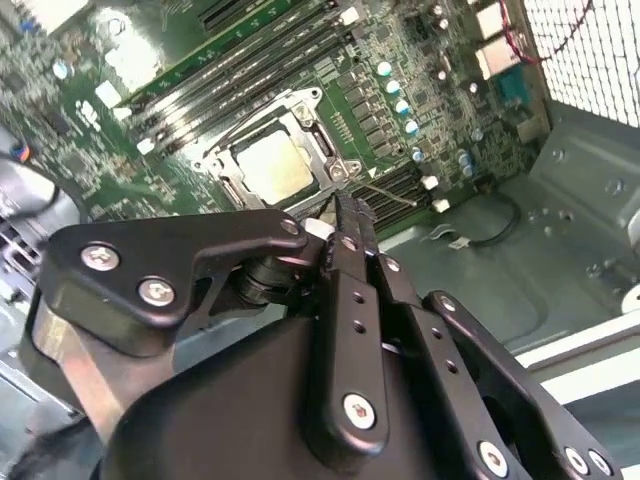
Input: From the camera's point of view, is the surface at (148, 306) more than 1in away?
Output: yep
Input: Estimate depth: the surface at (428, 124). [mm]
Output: Roughly 263mm.
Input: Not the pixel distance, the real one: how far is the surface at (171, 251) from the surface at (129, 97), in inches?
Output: Around 7.1in.
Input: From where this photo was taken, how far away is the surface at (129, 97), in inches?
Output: Close to 8.7in.
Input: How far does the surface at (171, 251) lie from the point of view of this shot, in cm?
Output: Estimated at 8.0cm.
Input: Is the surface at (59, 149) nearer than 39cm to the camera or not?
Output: yep
